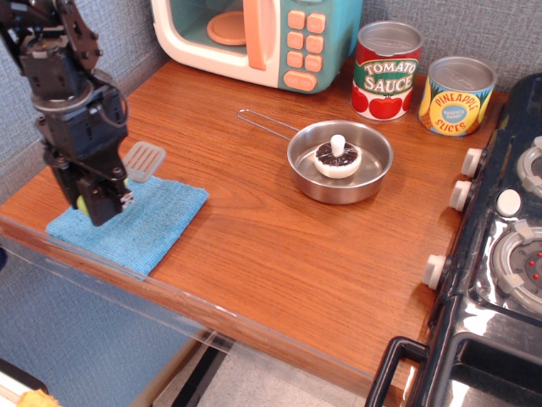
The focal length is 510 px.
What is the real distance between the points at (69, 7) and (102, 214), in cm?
15.3
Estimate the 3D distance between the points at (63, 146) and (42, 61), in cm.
6.8
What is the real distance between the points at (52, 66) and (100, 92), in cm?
3.9
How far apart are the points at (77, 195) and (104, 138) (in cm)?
6.9
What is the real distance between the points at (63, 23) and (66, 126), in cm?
7.2
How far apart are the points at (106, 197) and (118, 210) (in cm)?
3.2
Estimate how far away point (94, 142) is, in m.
0.369
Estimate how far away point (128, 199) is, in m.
0.371
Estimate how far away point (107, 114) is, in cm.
36.7
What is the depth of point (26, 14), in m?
0.278
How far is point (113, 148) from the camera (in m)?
0.373
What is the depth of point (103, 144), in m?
0.376
